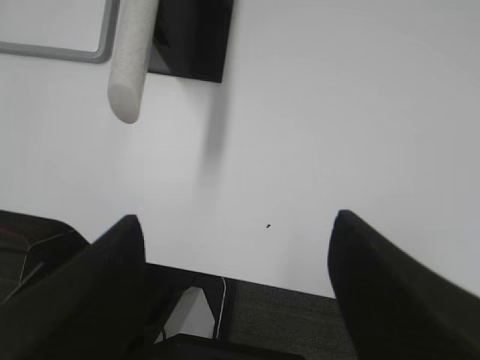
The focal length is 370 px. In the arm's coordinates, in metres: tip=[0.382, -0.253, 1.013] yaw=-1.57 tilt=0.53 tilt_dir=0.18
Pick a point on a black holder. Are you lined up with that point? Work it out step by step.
Black holder: at (192, 28)
Spot straight below the gripper: (258, 216)
Offset right in the image ~ -0.055 m
Offset up in the image ~ 0.169 m
Image right, in the arm's axes = (cos(yaw), sin(yaw)) = (cos(-1.57), sin(-1.57)) = (0.001, -1.000)
Image up, in the arm's axes = (-sin(yaw), cos(yaw)) = (1.000, 0.001)
Move = offset right * image right + offset up * image up = -0.055 * (0.001, -1.000) + 0.169 * (1.000, 0.001) = (0.169, 0.055) m
New position = tip + move = (0.382, -0.253) + (0.169, 0.055) = (0.551, -0.198) m
Length of the move = sqrt(0.169**2 + 0.055**2) = 0.178 m
Lined up (within 0.02 m)? 0.178 >= 0.02, so no
